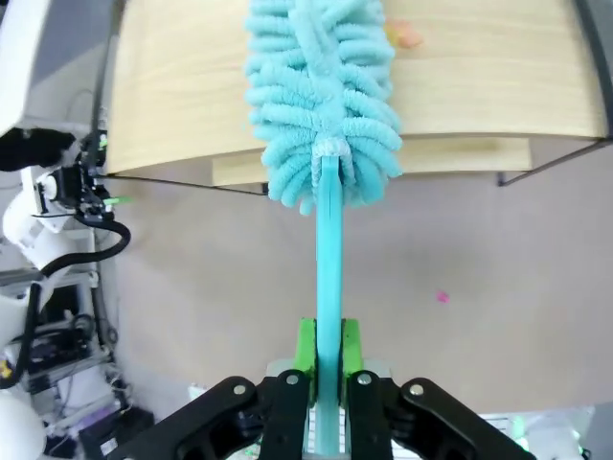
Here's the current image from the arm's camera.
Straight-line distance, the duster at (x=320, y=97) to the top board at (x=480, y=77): 5.0 inches.
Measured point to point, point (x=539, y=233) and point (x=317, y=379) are 19.7 inches apart.
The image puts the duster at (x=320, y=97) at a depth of 4.9 inches.
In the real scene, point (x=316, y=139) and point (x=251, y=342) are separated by 22.4 inches, point to point.
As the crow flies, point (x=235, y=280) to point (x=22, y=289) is 64.5 inches.
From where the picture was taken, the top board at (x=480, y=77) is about 7.1 inches away.
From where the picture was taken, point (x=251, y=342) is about 24.9 inches away.
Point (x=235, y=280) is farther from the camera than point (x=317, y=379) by 20.1 inches.
